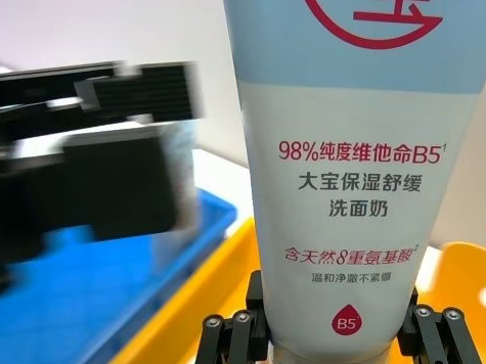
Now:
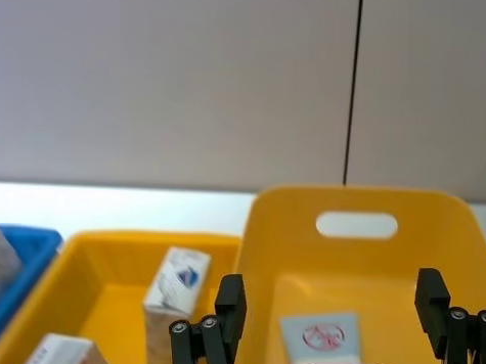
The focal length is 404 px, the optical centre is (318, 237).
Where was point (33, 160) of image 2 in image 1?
[218, 129]
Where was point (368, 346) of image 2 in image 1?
out of view
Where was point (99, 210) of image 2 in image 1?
hidden
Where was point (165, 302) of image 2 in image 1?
hidden
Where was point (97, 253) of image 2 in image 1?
hidden
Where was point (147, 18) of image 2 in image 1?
hidden
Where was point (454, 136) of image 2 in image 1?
out of view
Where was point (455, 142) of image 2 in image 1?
out of view
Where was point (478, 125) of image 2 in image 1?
out of view
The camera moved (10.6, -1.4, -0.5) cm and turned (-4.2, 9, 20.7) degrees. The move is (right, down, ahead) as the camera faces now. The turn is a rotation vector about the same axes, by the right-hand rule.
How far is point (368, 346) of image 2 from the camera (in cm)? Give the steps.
In image 1: out of view, so can't triangulate
Estimated depth ≈ 40.4 cm
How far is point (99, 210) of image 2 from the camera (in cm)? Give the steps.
In image 1: hidden, so can't triangulate
Estimated depth ≈ 54.1 cm
